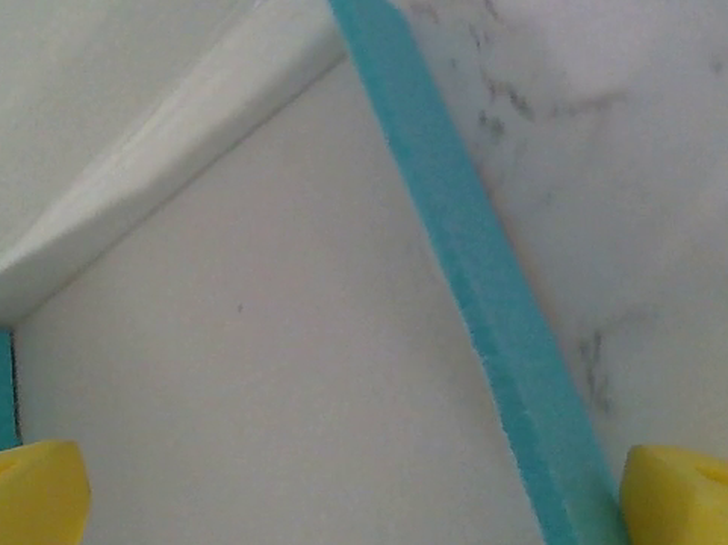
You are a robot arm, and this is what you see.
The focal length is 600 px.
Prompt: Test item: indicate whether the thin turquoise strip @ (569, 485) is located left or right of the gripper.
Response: Right.

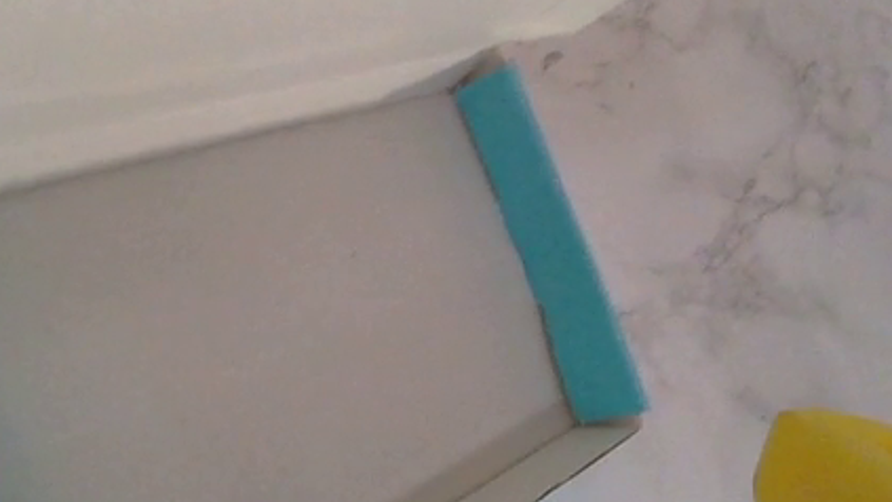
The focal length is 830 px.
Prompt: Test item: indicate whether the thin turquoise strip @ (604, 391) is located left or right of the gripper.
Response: Right.

